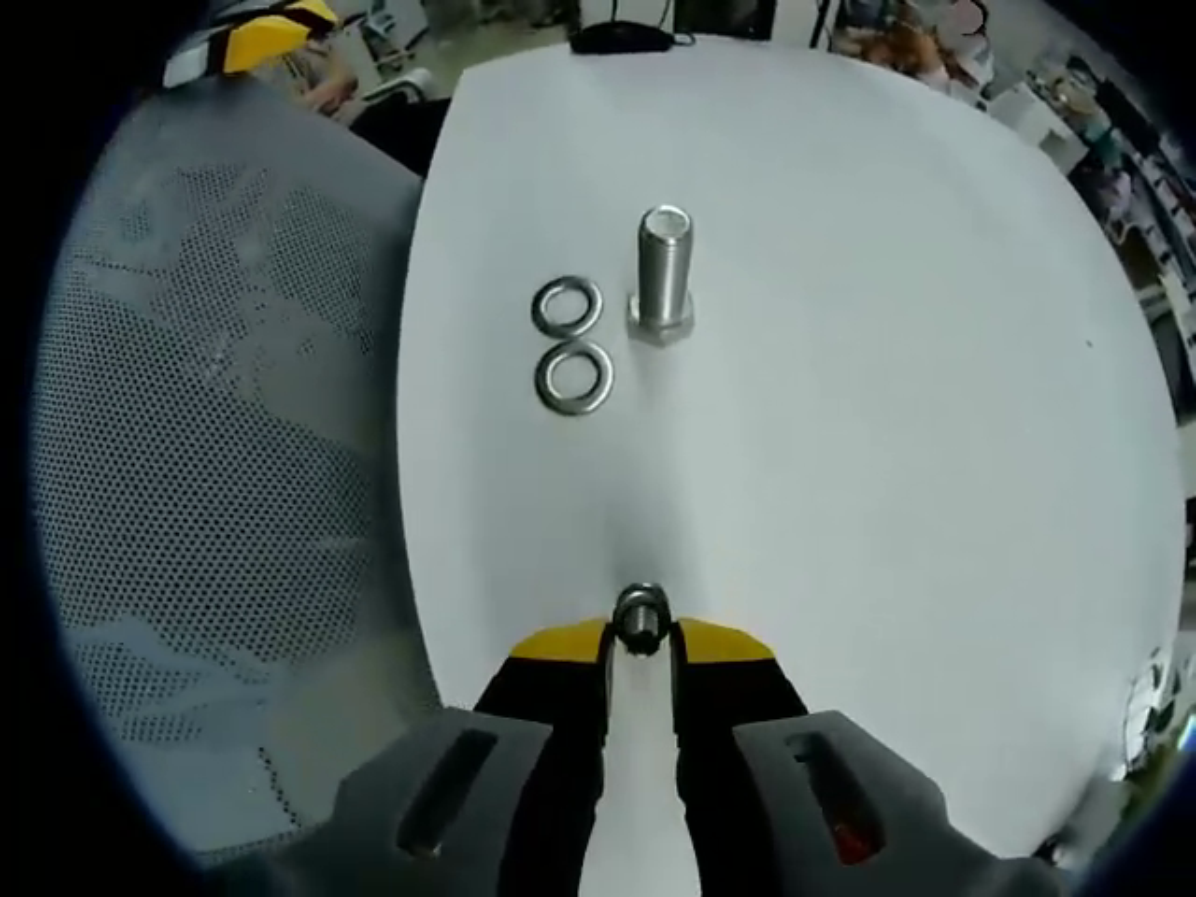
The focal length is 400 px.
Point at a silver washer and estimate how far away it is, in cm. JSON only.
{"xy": [570, 406], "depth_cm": 17.5}
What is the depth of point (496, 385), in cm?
18.0
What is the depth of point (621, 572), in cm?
16.1
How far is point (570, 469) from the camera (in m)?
0.171
